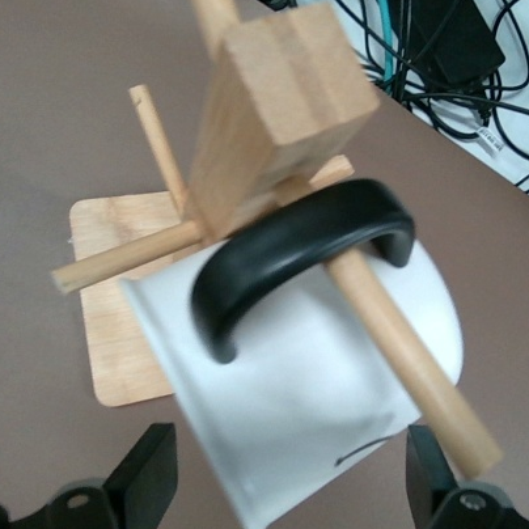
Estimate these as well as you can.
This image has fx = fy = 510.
Quick one: lateral offset from the jaws to the cup at (320, 384)? -> 1.0 cm right
To aim the TCP right at the cup at (320, 384), is that up or down in the image? -> Up
